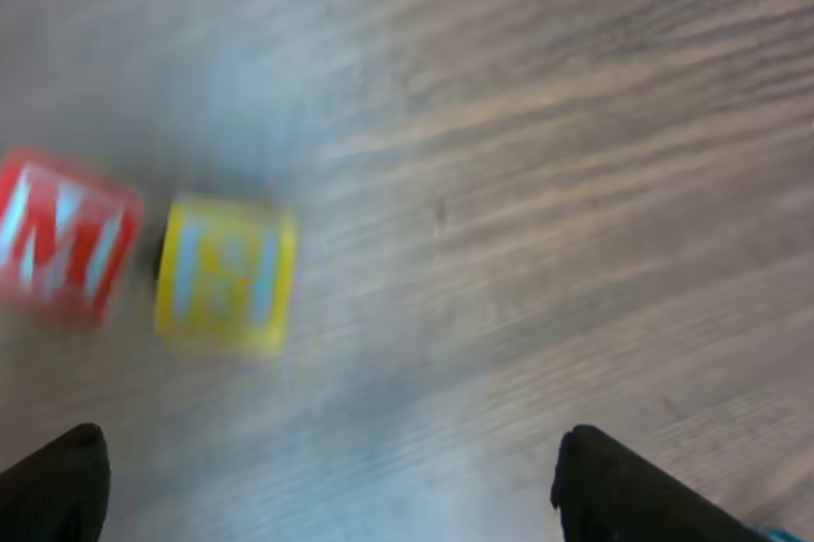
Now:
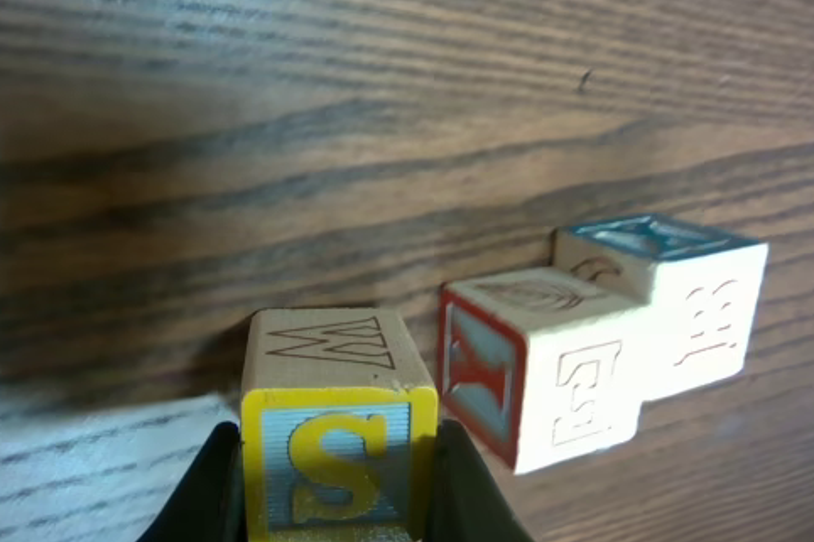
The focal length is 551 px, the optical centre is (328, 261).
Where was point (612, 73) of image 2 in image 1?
[703, 467]
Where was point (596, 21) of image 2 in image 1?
[682, 450]
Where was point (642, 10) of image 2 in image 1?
[708, 428]
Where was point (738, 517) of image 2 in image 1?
out of view
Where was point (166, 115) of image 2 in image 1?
out of view
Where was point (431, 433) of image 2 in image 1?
on the gripper
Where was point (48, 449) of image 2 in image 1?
out of view
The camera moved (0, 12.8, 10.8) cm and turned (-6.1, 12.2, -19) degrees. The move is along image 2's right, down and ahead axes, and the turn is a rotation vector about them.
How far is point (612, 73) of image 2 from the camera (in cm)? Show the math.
Match in image 1: (703, 467)
Lens distortion: small
Without the rotation = (703, 467) rotated by (6.1, -12.2, 19) degrees = (478, 465)
Shift in y = 465 - 73 = 392 px
Pixels from centre = 465 - 261 = 204 px
Depth = (focal length * move down - pixels from centre * move ahead) / shift = (551 * 12.8 - 204 * 10.8) / 392 = (7052.8 - 2203.2) / 392 = 4849.6 / 392 = 12.4 cm
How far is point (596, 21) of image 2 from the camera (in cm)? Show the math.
Match in image 1: (682, 450)
Lens distortion: small
Without the rotation = (682, 450) rotated by (6.1, -12.2, 19) degrees = (468, 447)
Shift in y = 447 - 21 = 426 px
Pixels from centre = 447 - 261 = 186 px
Depth = (focal length * move down - pixels from centre * move ahead) / shift = (551 * 12.8 - 186 * 10.8) / 426 = (7052.8 - 2008.8) / 426 = 5044 / 426 = 11.8 cm
